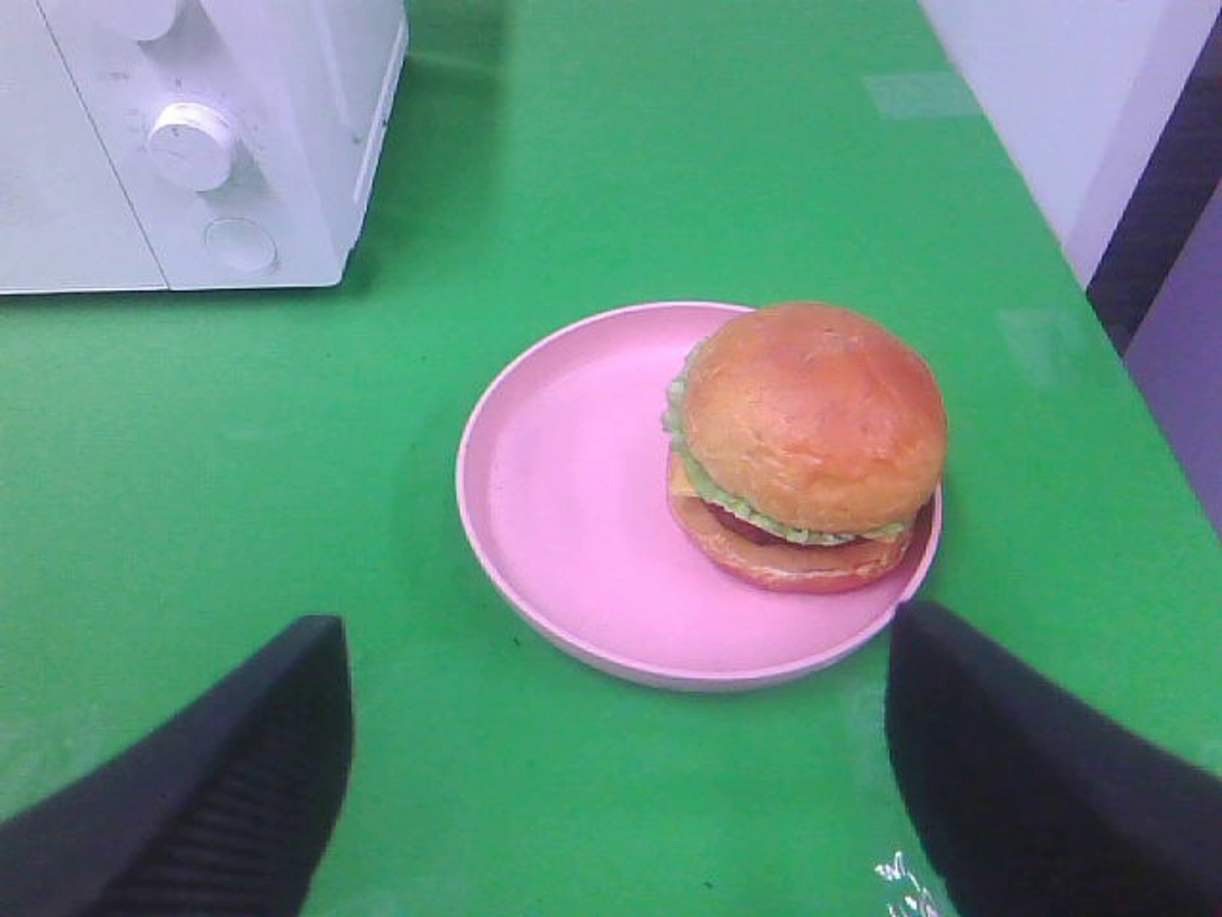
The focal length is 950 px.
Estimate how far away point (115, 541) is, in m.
0.414
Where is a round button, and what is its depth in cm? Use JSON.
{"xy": [193, 142], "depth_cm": 42.7}
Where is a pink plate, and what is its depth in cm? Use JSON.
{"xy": [575, 535], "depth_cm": 41.7}
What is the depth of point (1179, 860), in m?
0.070
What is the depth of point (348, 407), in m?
0.468
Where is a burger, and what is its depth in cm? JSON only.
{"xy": [804, 421], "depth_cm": 33.0}
